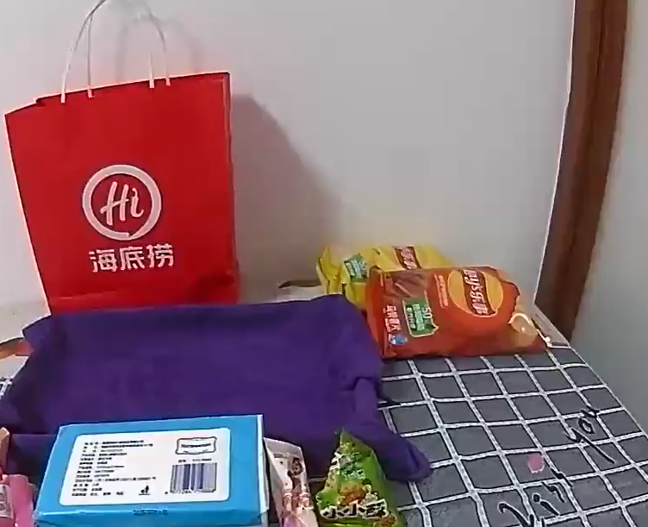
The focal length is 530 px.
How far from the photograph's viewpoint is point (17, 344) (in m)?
0.558

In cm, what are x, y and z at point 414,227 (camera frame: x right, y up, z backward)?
(12.4, 5.2, -72.8)

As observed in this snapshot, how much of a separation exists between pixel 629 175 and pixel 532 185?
147 millimetres

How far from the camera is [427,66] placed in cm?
64.0

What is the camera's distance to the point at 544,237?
0.767 metres

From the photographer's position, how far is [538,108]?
2.244ft

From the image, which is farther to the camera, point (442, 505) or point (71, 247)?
point (71, 247)

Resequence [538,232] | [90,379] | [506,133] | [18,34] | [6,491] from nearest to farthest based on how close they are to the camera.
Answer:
1. [6,491]
2. [90,379]
3. [18,34]
4. [506,133]
5. [538,232]

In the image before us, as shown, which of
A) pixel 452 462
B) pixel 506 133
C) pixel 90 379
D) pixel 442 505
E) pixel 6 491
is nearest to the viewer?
pixel 6 491

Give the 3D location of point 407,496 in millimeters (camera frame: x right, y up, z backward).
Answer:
(64, -173, -368)

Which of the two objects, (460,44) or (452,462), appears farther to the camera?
(460,44)

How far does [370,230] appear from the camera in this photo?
717 millimetres

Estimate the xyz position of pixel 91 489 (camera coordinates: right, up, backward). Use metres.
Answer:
(-0.152, -0.138, -0.295)

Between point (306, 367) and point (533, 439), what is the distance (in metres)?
0.227

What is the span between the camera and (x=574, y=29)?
2.102 feet

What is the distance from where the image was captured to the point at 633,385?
61.8 centimetres

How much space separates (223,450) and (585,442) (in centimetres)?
32.4

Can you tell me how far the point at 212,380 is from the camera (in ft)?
1.610

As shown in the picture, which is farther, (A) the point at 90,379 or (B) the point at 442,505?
(A) the point at 90,379

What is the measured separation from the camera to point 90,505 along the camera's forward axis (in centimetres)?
28.4

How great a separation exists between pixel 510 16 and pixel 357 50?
0.701 feet

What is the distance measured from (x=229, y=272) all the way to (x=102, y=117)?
220mm

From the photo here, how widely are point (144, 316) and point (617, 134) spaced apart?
0.647m
